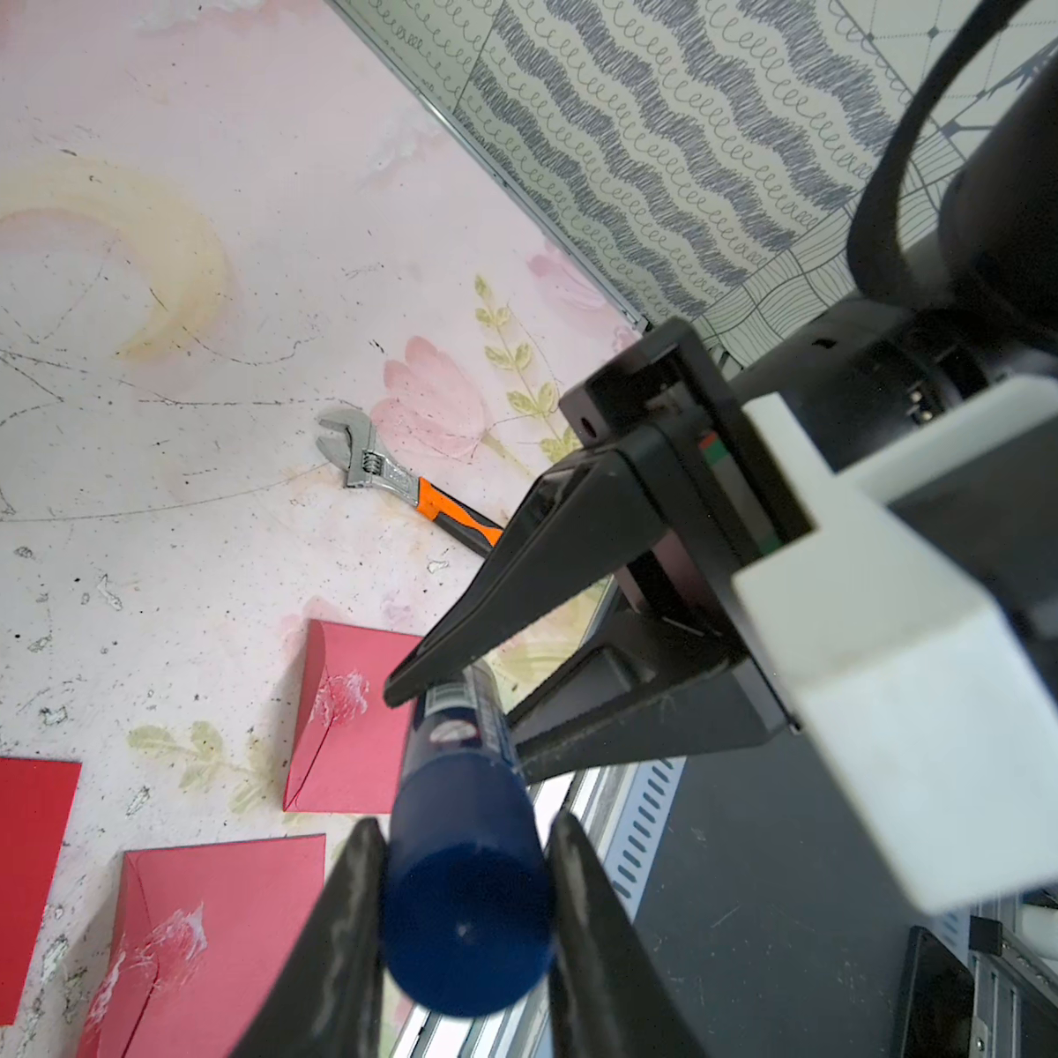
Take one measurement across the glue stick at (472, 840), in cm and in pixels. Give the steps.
Physical size ~ 2.1 cm
Opposite edges: (390, 840), (538, 840)
Size in the image = 538 - 390 = 148 px
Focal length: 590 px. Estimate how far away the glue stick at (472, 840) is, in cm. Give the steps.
Distance = focal length * physical size / size in the image = 590 * 2.1 / 148 = 8.4 cm
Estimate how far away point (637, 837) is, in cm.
45.8
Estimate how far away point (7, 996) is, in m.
0.286
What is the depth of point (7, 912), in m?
0.294
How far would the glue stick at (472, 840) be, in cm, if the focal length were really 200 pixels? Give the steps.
Distance = focal length * physical size / size in the image = 200 * 2.1 / 148 = 2.8 cm
